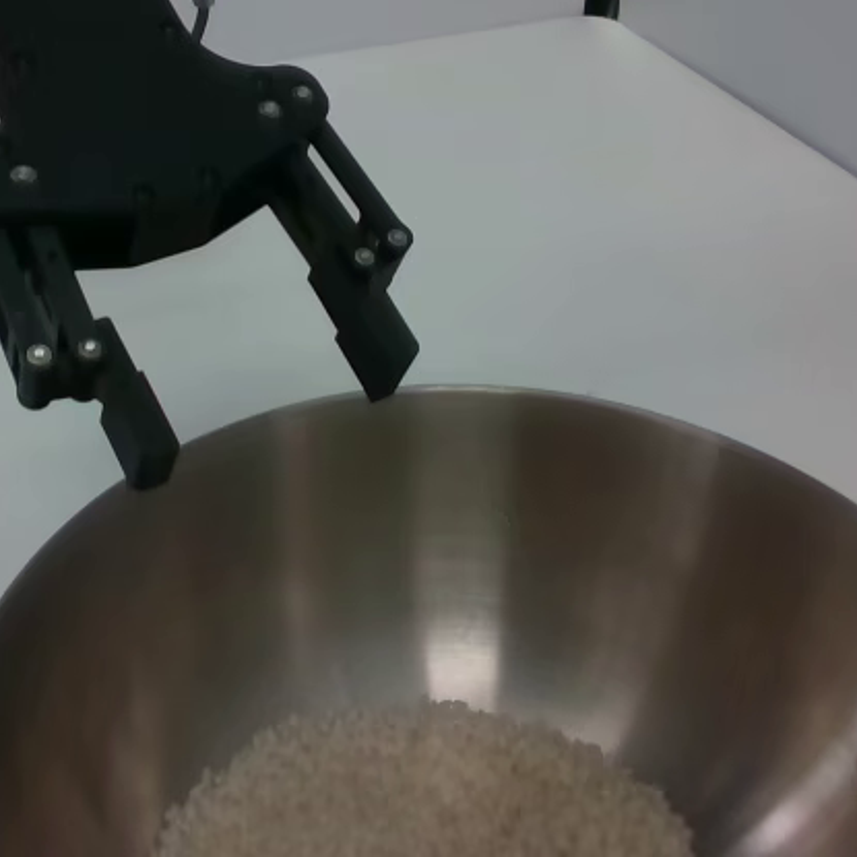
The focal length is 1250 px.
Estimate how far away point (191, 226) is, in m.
0.279
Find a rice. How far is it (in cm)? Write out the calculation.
Position in the image: (422, 785)
Edge pixels: (201, 778), (637, 778)
Span in the image = 637 - 201 = 436 px
True span ≈ 11.7 cm
Depth = focal length * true span / span in the image = 1250 * 11.7 / 436 = 33.5 cm
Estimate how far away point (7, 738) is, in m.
0.291
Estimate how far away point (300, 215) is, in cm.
29.7
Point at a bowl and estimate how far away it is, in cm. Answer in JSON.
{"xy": [626, 529], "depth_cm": 35.3}
